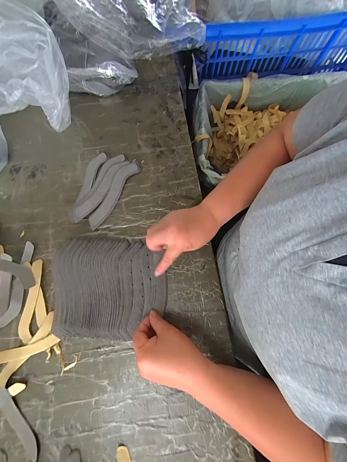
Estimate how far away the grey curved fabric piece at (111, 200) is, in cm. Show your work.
Edge pixels: (135, 161), (90, 227)
Real size ≈ 16.2 cm
Apparent size = √((135 - 90)² + (227 - 161)²) = 80 px
Focal length ≈ 210 px
Distance from the camera = focal length · real size / apparent size = 210 · 16.2 / 80 = 42.5 cm
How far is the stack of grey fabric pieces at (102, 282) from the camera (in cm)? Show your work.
Edge pixels: (53, 288), (167, 288)
Real size ≈ 19.8 cm
Apparent size = 167 - 53 = 114 px
Distance from the camera = focal length · real size / apparent size = 210 · 19.8 / 114 = 36.5 cm
